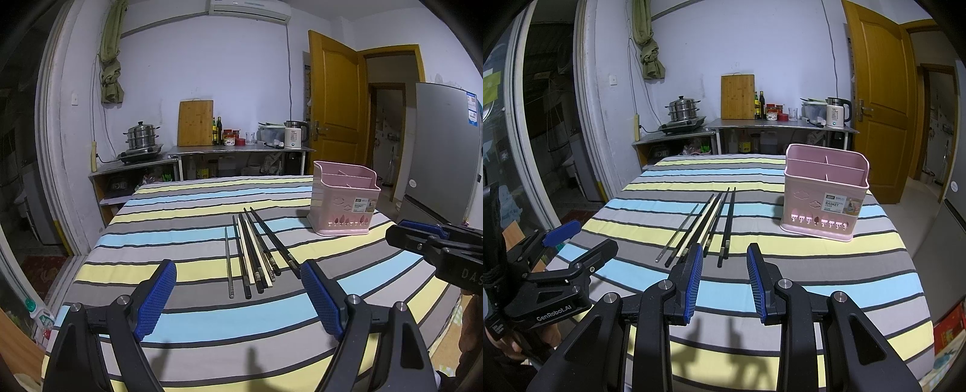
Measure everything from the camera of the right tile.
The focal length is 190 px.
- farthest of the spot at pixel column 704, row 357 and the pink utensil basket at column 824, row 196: the pink utensil basket at column 824, row 196
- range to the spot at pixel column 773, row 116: 144 cm
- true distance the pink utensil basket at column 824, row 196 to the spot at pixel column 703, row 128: 131 cm
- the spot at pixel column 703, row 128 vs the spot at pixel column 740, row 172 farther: the spot at pixel column 703, row 128
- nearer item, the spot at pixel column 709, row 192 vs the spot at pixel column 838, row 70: the spot at pixel column 709, row 192
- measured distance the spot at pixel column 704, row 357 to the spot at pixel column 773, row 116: 164 cm
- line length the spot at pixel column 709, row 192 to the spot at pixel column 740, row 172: 14 cm
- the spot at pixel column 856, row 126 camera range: 111 cm
